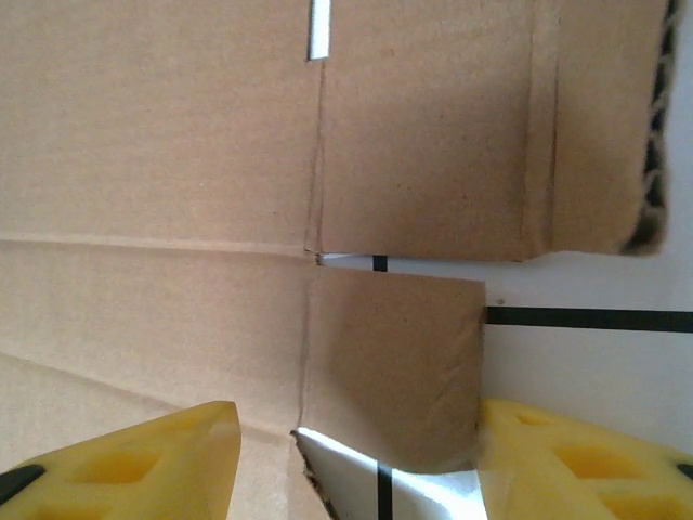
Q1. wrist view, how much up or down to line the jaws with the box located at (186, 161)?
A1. Up: 0.041m.

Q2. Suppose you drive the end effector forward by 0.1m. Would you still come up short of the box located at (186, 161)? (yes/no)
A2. No.

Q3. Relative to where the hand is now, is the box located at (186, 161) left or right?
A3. Left.

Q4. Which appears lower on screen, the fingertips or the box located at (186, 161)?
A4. The fingertips.

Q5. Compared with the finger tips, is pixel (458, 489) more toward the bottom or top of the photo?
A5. Bottom.

